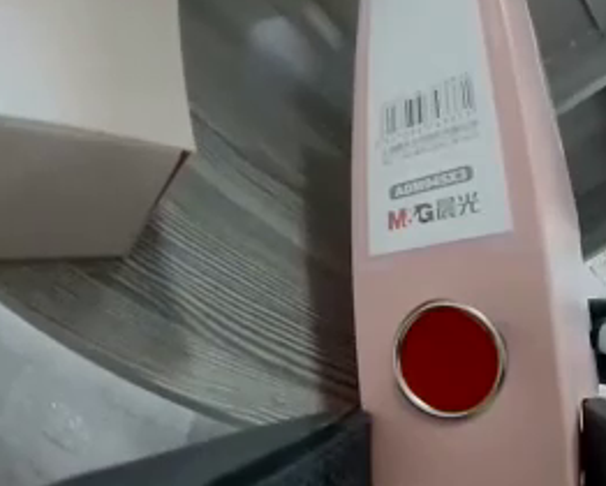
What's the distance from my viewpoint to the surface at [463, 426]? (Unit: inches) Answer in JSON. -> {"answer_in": 2.8}
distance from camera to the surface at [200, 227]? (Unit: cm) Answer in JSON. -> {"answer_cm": 15.7}
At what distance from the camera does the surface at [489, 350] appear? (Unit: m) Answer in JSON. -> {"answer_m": 0.070}
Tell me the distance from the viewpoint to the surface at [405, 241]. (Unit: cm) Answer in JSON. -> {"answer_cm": 9.2}
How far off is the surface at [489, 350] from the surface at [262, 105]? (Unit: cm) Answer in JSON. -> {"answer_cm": 20.6}
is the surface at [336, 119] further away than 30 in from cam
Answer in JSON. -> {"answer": false}
